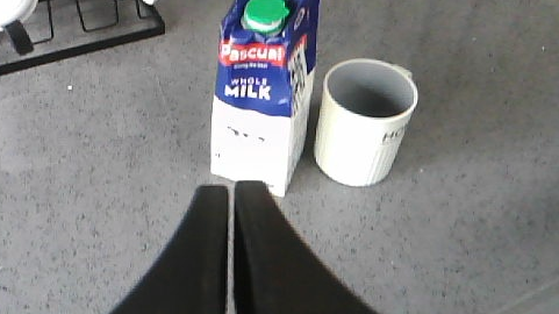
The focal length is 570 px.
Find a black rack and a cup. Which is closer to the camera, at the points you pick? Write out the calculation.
Black rack: at (74, 21), depth ≈ 70.7 cm
Cup: at (368, 100), depth ≈ 55.7 cm
Depths: 55.7 < 70.7
Answer: cup
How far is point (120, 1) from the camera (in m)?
0.739
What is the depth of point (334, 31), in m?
0.723
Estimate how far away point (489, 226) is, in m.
0.515
